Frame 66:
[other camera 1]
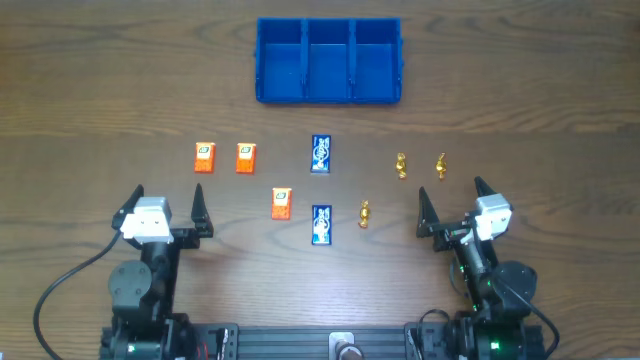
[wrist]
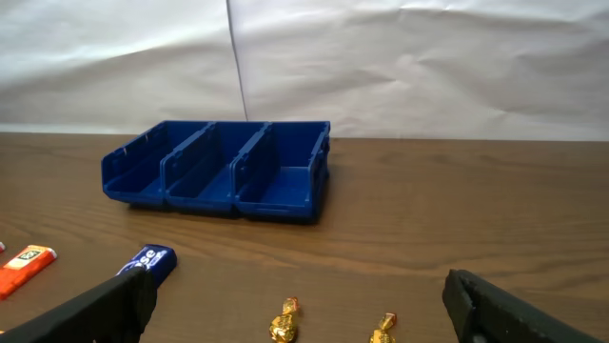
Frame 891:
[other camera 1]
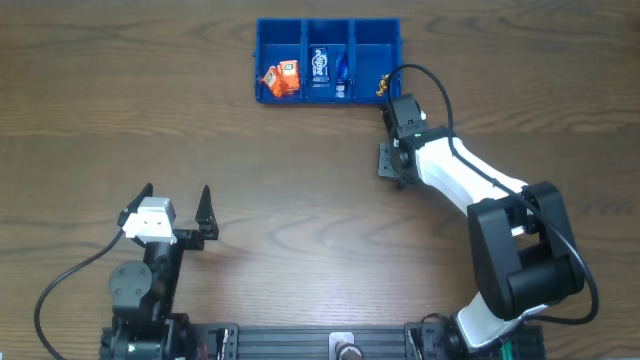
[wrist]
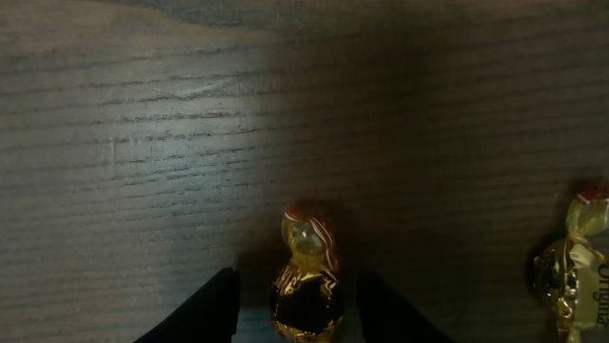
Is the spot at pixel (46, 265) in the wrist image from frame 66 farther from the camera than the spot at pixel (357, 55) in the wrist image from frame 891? yes
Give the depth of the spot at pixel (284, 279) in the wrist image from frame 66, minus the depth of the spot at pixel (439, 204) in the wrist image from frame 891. 22.0 cm
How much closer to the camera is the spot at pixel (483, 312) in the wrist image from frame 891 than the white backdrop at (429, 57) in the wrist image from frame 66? 39.5 cm
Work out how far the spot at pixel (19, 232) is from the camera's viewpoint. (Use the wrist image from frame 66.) approximately 42.6 cm
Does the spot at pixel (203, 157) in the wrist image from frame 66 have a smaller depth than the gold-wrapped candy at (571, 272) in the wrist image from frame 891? no
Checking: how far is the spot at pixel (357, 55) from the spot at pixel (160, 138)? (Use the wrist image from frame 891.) approximately 6.3 cm
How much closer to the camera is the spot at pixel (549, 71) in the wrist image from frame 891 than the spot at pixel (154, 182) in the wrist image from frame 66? 40.3 cm
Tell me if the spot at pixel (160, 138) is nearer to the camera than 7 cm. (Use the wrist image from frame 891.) no
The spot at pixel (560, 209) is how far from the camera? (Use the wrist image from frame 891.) approximately 9.9 cm
